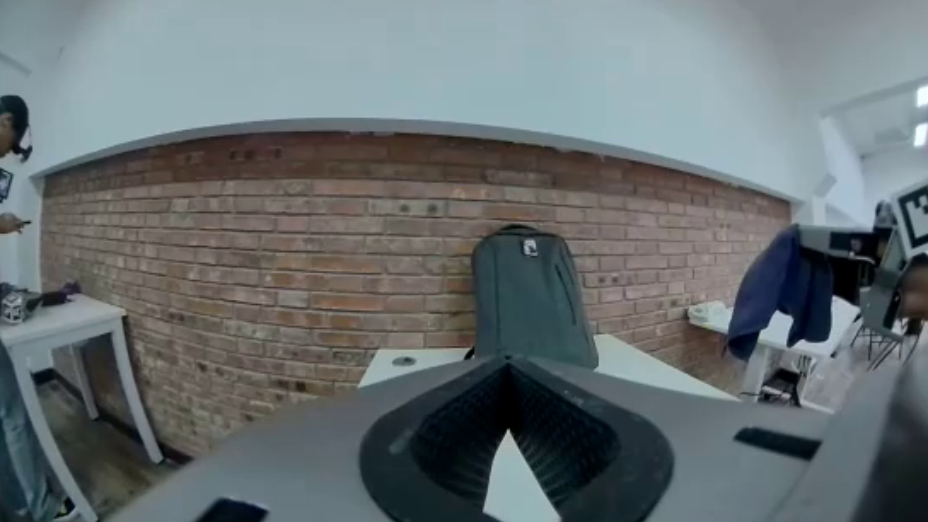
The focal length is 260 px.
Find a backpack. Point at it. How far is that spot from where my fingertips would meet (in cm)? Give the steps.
Where the fingertips would meet: at (516, 352), depth ≈ 11.0 cm
Backpack: at (527, 295), depth ≈ 59.2 cm
Forward = object depth − fingertip depth = 59.2 − 11.0 = 48.2 cm
Right of the fingertips ≈ 6.0 cm
Down from the fingertips ≈ 9.2 cm
Straight-line distance = √(forward² + right² + down²) = √(48.2² + 6.0² + 9.2²) = 49.4 cm
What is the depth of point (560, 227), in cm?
86.7
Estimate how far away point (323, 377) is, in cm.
66.9
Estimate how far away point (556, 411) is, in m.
0.07
